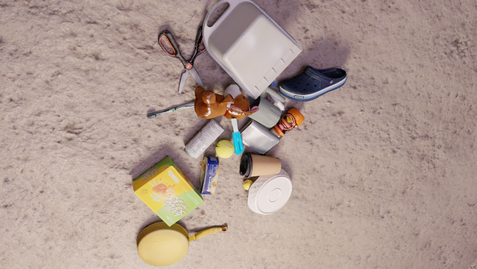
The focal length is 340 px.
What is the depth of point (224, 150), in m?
1.169
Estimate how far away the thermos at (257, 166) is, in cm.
126.0
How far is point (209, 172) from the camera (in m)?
1.200
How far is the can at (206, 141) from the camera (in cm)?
116.3
